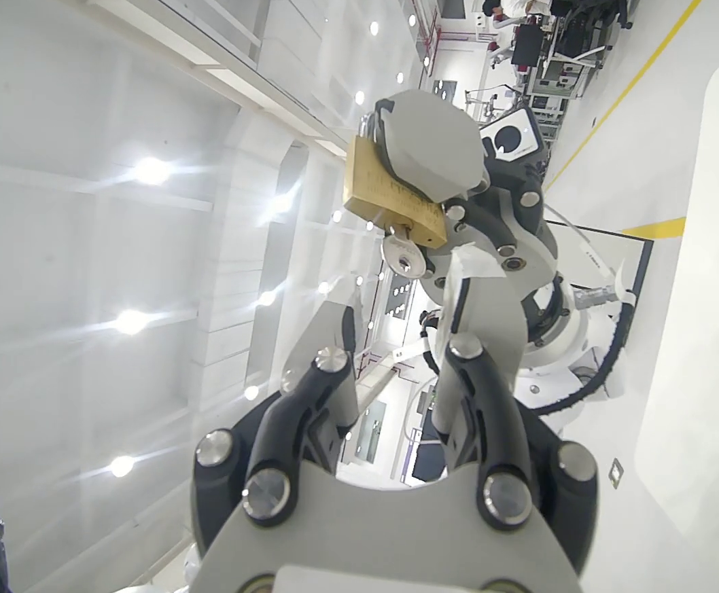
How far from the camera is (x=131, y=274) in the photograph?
3.140 meters

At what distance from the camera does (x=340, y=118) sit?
4.759 m

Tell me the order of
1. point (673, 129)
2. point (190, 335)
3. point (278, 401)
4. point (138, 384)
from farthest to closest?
point (190, 335) → point (138, 384) → point (673, 129) → point (278, 401)

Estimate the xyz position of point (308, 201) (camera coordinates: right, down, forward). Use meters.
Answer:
(-0.751, -1.455, 4.841)

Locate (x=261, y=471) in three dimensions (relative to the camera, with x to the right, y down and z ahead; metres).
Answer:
(-0.019, 0.033, 0.064)

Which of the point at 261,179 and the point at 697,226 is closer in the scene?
the point at 697,226

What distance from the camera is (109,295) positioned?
301.4 cm

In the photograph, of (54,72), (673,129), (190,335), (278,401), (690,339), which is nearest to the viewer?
(278,401)

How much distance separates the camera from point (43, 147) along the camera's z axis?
7.482 ft

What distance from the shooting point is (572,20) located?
279.0cm

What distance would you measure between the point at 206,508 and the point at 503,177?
0.159m

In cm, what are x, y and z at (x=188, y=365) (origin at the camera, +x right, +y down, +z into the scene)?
(-204.4, 81.8, 400.8)

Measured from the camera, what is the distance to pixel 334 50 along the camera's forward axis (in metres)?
4.232

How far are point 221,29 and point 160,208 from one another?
194.8cm

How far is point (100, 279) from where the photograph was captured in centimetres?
291.3

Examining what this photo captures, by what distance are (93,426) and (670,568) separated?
4.359 meters

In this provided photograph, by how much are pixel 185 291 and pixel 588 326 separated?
406.8 centimetres

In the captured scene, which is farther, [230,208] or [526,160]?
[230,208]

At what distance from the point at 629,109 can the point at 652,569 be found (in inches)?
125.37

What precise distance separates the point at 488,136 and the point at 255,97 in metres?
3.851

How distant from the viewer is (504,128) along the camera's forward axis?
0.215m

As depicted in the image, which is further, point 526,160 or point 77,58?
point 77,58

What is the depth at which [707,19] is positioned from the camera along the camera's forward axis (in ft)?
4.732
